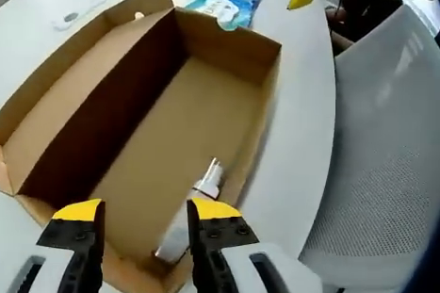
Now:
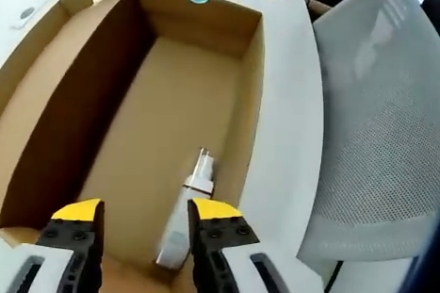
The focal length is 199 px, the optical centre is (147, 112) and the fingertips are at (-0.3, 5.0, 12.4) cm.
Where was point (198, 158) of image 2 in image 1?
[209, 166]
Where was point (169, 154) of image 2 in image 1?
[184, 159]
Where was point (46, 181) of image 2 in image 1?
[71, 165]
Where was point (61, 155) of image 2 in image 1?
[89, 146]
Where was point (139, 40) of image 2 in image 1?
[173, 57]
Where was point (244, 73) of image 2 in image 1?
[261, 98]
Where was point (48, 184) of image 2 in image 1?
[72, 168]
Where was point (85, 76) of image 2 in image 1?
[121, 82]
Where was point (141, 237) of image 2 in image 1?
[146, 231]
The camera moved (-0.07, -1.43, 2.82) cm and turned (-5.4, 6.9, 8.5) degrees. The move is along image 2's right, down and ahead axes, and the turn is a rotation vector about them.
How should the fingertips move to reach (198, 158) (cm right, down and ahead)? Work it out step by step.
In image 1: (209, 166)
Lens distortion: small
Corrected for the turn = (209, 166) rotated by (5.4, -6.9, -8.5) degrees = (188, 138)
Parallax in y = 138 − 158 = -20 px
Pixels from centre = 138 − 112 = 26 px
Depth = (focal length × move down − pixels from centre × move ahead) ÷ parallax = (199 × (-1.43) − 26 × 2.82) ÷ (-20) = (-284.57 − 73.32) ÷ (-20) = -357.89 ÷ (-20) = 17.9 cm
Right of the camera ≈ 4.8 cm
Down from the camera ≈ 4.3 cm
Offset = (right, down, depth) − fingertips = (4.8, 4.3, 17.9) − (-0.3, 5.0, 12.4) = (5.1, -0.7, 5.5) cm
Between the fingers? no
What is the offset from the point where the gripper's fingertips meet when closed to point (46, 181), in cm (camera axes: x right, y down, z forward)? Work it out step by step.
In image 1: (71, 165)
Lens distortion: too large to triangulate
Depth ≈ 15.8 cm
Right of the camera ≈ -9.2 cm
Down from the camera ≈ 6.3 cm
Offset = (right, down, depth) − fingertips = (-9.2, 6.3, 15.8) − (-0.3, 5.0, 12.4) = (-8.9, 1.3, 3.4) cm
Between the fingers? no
